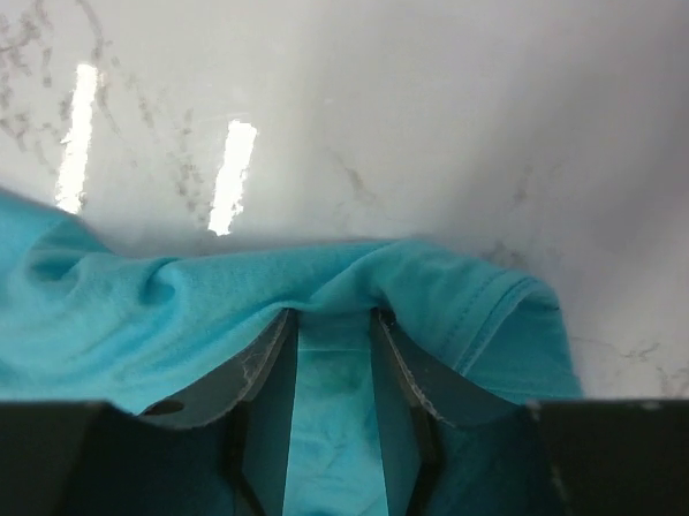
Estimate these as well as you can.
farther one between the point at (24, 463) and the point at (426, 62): the point at (426, 62)
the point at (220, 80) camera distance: 14 centimetres
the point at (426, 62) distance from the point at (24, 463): 13 centimetres
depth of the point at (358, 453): 16 centimetres
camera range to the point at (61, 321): 16 centimetres
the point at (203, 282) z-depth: 15 centimetres
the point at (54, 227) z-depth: 16 centimetres
